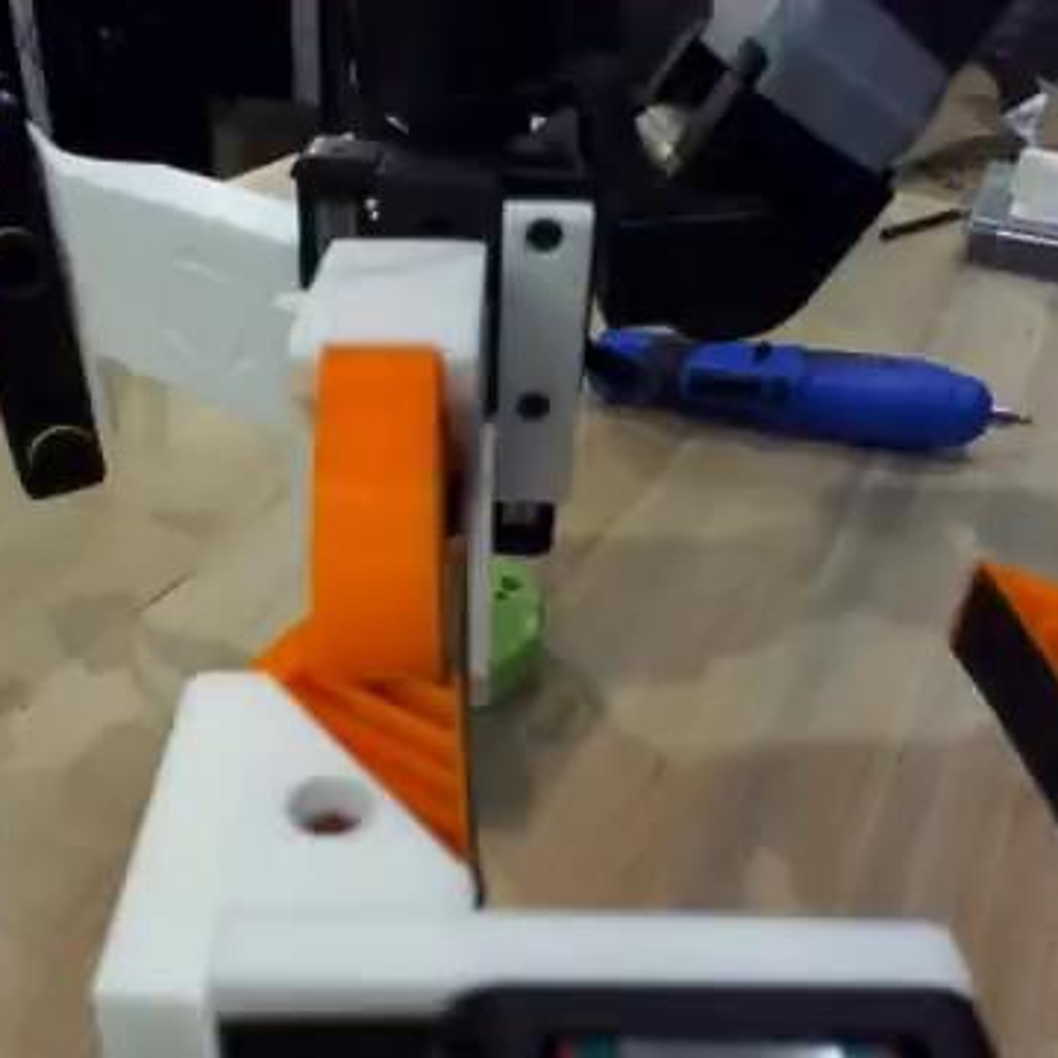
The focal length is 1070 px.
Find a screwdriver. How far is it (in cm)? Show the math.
Pixel: (853, 398)
Opposite edges: (802, 437), (812, 349)
Apparent size = √((812 - 802)² + (437 - 349)²) = 89 px
Physical size ≈ 4.5 cm
Depth = focal length · physical size / apparent size = 1070 · 4.5 / 89 = 54.1 cm
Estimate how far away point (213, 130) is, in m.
2.55
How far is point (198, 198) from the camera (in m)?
0.27
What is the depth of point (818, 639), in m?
0.44
